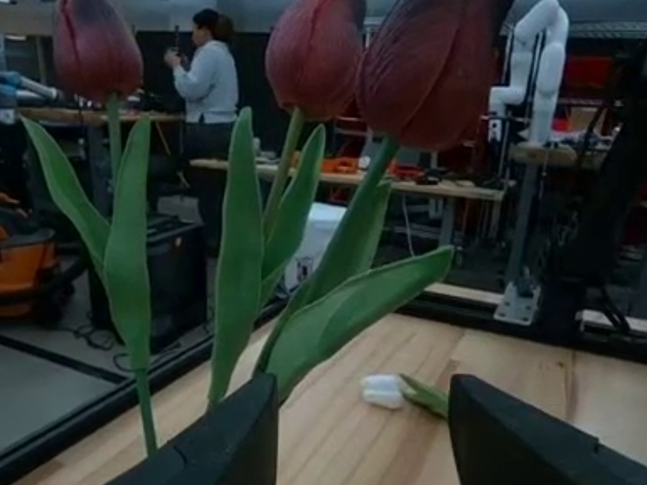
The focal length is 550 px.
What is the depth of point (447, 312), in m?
0.783
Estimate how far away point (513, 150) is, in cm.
250.0
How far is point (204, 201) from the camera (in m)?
3.521
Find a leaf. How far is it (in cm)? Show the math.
Pixel: (238, 287)
Edge pixels: (219, 256), (261, 258)
Size in pixels = sqrt((261 - 219)^2 + (258 - 256)^2) = 42 px
Physical size: about 1.4 cm
Depth = focal length * physical size / size in pixels = 550 * 1.4 / 42 = 18.3 cm
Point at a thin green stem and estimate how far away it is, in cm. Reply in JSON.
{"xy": [115, 100], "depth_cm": 22.6}
